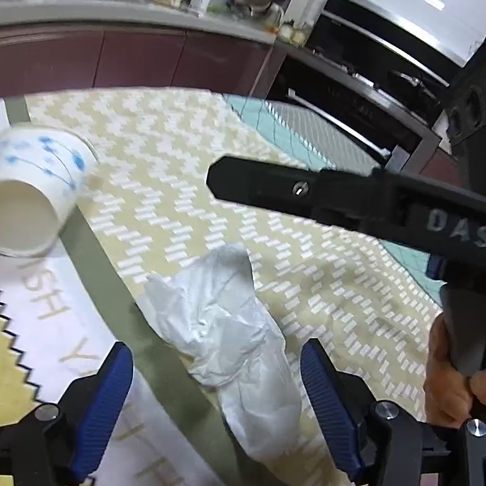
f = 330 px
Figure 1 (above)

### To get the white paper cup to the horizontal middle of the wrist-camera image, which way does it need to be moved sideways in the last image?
right

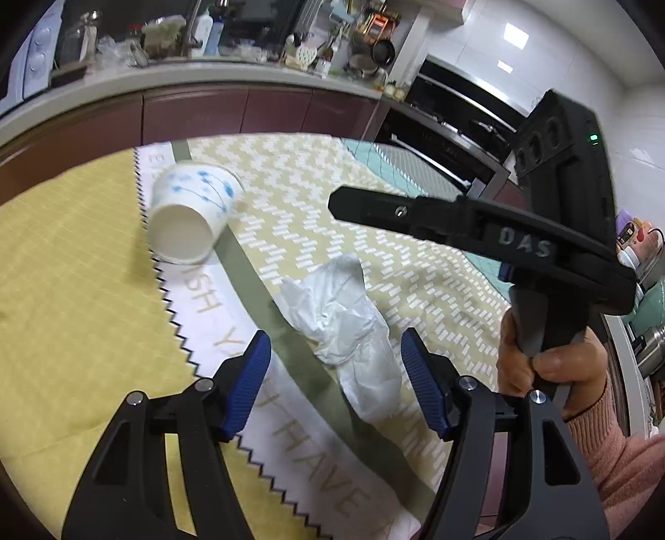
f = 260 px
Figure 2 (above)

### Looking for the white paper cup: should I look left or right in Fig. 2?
left

